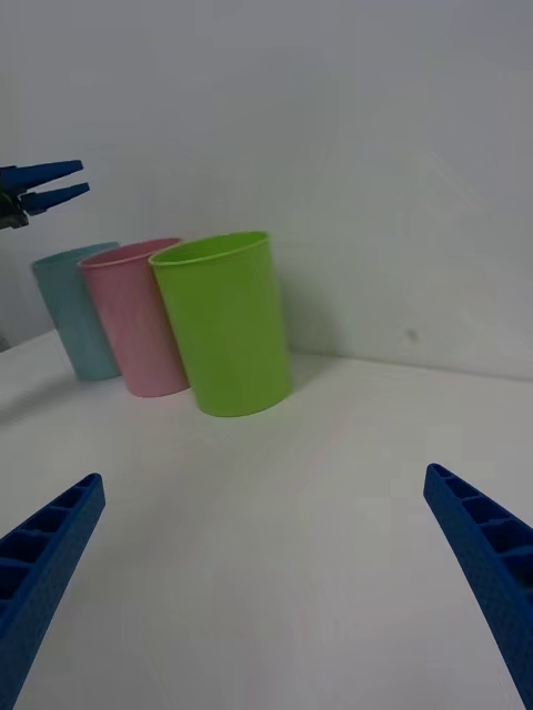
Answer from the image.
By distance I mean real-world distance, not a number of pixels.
The distance from pixel (302, 175) to pixel (277, 475) is 15.2 inches.
From where the picture was taken, pixel (302, 175) is about 22.7 inches away.
Ranking pixel (473, 537) and pixel (508, 250) by depth, the farther comes out as pixel (508, 250).
Looking through the camera, pixel (265, 145) is about 23.1 inches away.
From the viewpoint of this photo, pixel (445, 465) is 16.3 inches away.
The depth of pixel (277, 475) is 17.8 inches.
In camera coordinates, pixel (495, 83) has a depth of 16.2 inches.
Pixel (445, 465) lies at a distance from pixel (508, 250) of about 9.6 inches.
